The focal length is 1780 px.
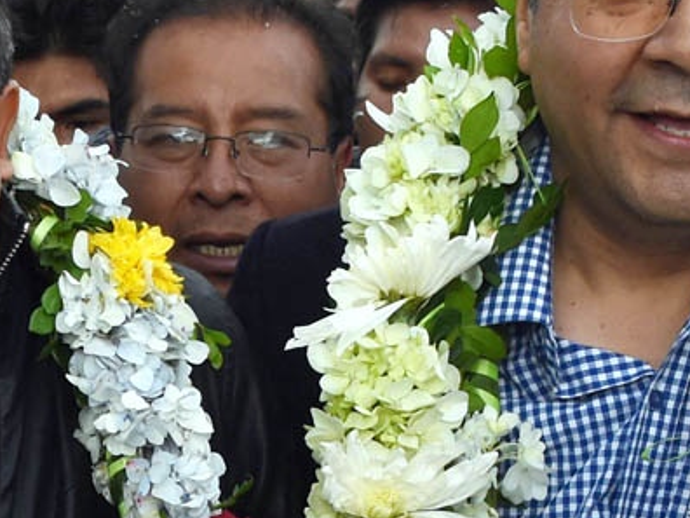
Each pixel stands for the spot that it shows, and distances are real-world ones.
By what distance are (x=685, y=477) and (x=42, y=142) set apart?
1.14 metres

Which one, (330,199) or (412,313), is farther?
(330,199)

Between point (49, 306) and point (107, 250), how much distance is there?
0.14 m

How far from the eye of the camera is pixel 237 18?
4072 mm

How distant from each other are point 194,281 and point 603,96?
82cm

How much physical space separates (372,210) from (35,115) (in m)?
0.66

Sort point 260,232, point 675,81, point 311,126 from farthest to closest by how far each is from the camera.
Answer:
point 311,126, point 260,232, point 675,81

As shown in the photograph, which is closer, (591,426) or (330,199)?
(591,426)

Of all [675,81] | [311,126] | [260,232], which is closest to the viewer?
[675,81]

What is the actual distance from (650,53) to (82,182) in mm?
922

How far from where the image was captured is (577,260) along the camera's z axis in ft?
9.34

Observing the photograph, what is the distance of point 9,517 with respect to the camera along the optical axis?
8.49 ft

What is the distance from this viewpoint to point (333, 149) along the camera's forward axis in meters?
4.19

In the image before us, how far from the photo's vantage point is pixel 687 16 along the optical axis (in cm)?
260

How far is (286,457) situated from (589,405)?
0.57 metres

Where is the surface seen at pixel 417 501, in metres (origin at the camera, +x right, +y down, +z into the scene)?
(0.11, 0.36, 2.66)

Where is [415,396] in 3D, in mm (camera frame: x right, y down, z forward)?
(105, 207, 2699)

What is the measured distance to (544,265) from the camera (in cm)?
284

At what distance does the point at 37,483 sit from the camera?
265 cm

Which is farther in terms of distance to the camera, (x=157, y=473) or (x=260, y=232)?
(x=260, y=232)

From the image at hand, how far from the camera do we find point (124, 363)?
2.69 m

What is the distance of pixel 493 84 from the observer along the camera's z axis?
2.99 meters

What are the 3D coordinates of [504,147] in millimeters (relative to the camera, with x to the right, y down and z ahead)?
(258, -182, 2928)
